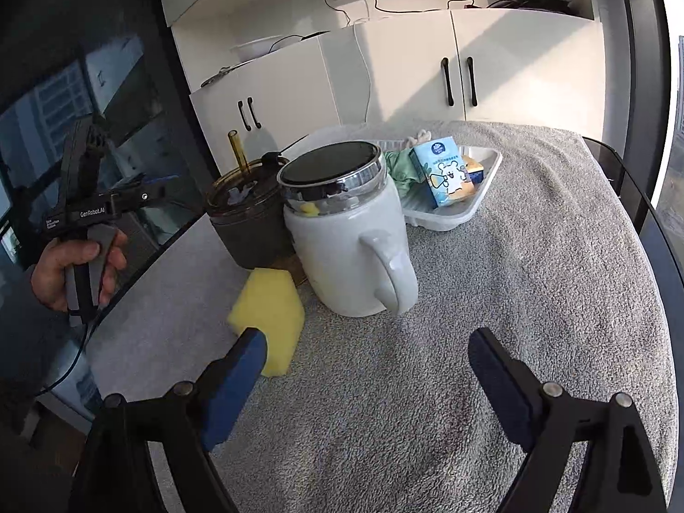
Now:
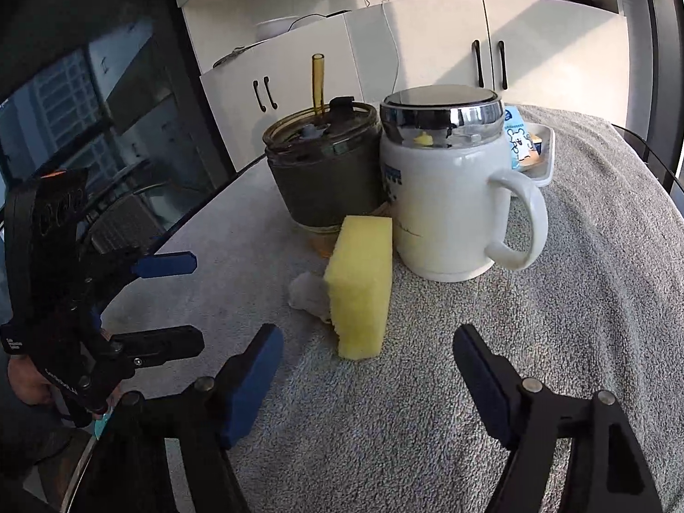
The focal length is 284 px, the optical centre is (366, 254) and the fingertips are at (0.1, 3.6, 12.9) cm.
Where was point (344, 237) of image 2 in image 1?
[248, 288]
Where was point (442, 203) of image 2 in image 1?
[324, 260]
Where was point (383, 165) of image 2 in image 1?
[286, 226]
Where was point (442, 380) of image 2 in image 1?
[327, 399]
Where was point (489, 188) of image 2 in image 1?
[360, 247]
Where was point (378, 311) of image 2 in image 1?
[278, 344]
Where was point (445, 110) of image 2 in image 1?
[323, 184]
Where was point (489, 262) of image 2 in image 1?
[380, 304]
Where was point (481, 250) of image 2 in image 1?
[371, 294]
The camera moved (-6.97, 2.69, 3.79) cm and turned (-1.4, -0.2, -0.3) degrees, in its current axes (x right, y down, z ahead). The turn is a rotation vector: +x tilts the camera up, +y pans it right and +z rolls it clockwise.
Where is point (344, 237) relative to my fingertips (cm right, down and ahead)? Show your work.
Same point in image 1: (248, 288)
Lens distortion: too large to triangulate
Depth ≈ 14.6 cm
Right of the camera = (x − centre x) × depth ÷ focal length = (344 − 366) × 14.6 ÷ 284 = -1.1 cm
Down from the camera = (y − centre y) × depth ÷ focal length = (237 − 254) × 14.6 ÷ 284 = -0.9 cm
From the fingertips = (right, down, depth) − fingertips = (-1.1, -0.9, 14.6) − (0.1, 3.6, 12.9) = (-1.2, -4.5, 1.7) cm
Between the fingers? no
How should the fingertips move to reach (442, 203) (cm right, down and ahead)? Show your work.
Same point in image 1: (324, 260)
Lens distortion: small
Without the rotation = (324, 260) rotated by (1.4, 0.2, 0.3) degrees = (325, 253)
Shift in x = 325 − 442 = -117 px
Pixels from centre = 325 − 366 = -41 px
Depth = (focal length × move right − pixels from centre × move ahead) ÷ shift = (284 × (-6.97) − (-41) × 3.79) ÷ (-117) = (-1979.48 − (-155.39)) ÷ (-117) = -1824.09 ÷ (-117) = 15.6 cm
Right of the camera ≈ 4.4 cm
Down from the camera ≈ -2.9 cm
From the fingertips = (right, down, depth) − fingertips = (4.4, -2.9, 15.6) − (0.1, 3.6, 12.9) = (4.3, -6.5, 2.7) cm
Between the fingers? no
